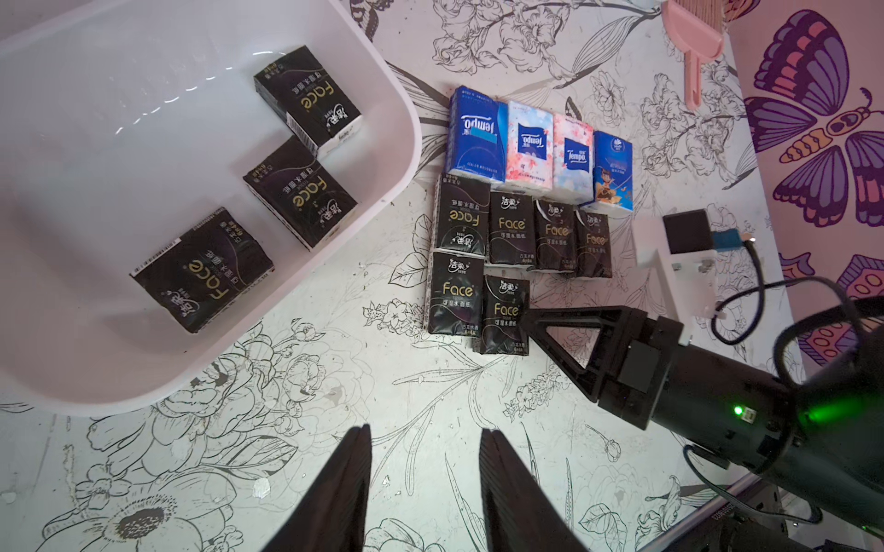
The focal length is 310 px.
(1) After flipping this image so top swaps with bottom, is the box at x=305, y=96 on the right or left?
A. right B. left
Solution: B
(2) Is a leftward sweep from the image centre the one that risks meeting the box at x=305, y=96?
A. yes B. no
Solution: A
